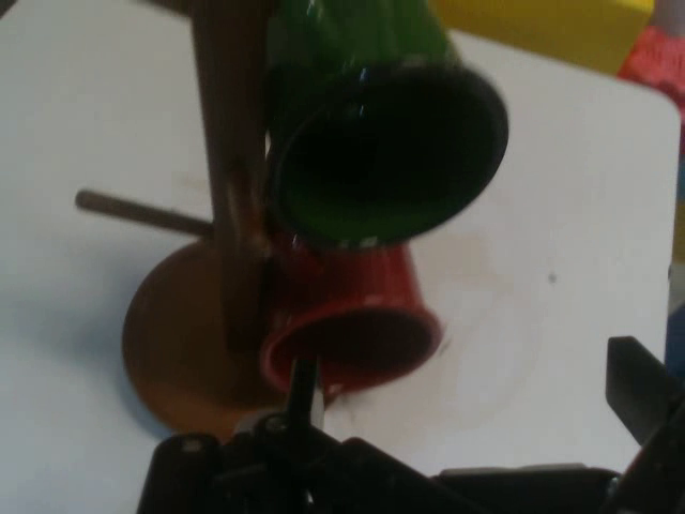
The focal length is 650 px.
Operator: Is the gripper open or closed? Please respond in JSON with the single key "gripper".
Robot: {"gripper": "open"}
Operator: How far is the mug tree at pixel (231,162) from me, looking through this camera in centimetres? Format: JSON
Robot: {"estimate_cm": 23.6}
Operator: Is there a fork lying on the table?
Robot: No, there is not.
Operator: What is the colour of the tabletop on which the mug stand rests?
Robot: White
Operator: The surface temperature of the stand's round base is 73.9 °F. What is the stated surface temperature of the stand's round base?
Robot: 73.9 °F
